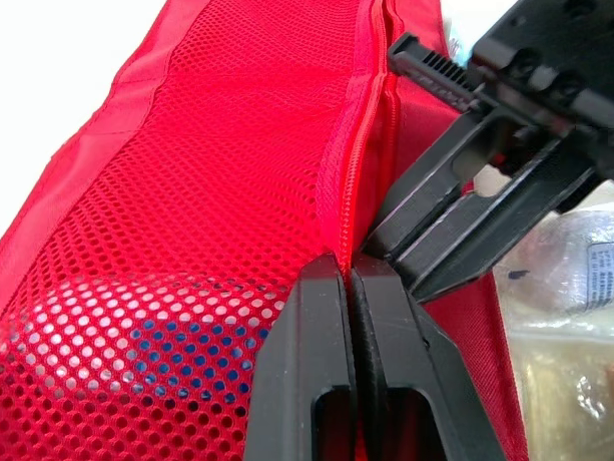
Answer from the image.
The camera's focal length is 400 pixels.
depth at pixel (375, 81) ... 5.6 in.
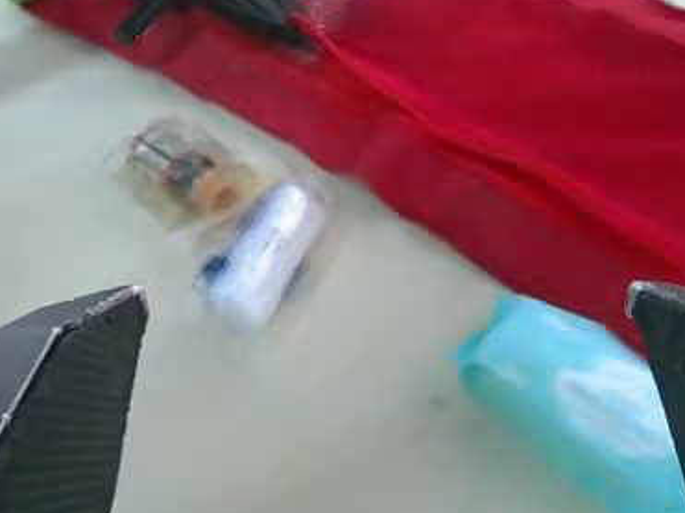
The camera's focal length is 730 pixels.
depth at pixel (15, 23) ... 19.2 in.
